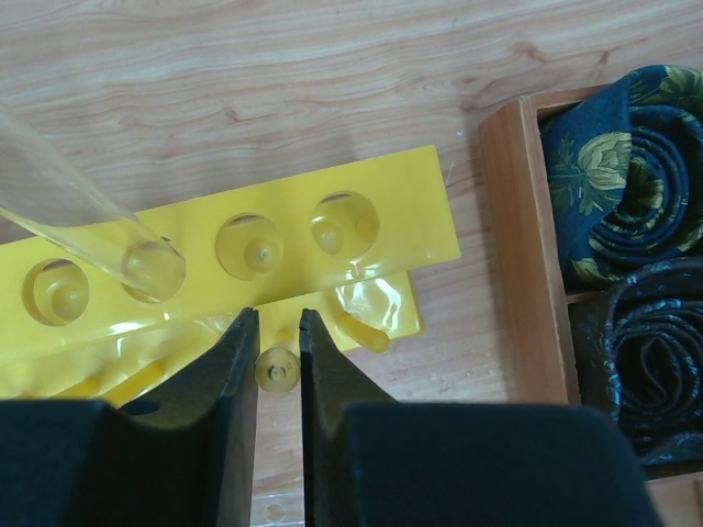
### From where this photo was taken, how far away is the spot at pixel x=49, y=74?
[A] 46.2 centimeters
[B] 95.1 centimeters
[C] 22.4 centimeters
[C] 22.4 centimeters

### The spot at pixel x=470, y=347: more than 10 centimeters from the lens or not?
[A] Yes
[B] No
[A] Yes

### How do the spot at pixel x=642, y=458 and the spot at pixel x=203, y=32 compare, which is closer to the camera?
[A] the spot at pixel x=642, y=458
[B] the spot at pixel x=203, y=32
[A] the spot at pixel x=642, y=458

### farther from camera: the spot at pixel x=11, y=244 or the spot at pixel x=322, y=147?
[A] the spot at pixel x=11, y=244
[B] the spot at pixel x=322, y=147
[B] the spot at pixel x=322, y=147

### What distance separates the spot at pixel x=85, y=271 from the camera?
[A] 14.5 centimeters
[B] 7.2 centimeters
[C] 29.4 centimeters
[A] 14.5 centimeters

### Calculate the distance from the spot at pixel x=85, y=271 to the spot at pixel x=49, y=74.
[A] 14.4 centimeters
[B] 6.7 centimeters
[A] 14.4 centimeters

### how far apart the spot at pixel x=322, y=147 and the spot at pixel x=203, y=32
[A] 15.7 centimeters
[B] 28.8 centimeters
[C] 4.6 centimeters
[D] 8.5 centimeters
[D] 8.5 centimeters

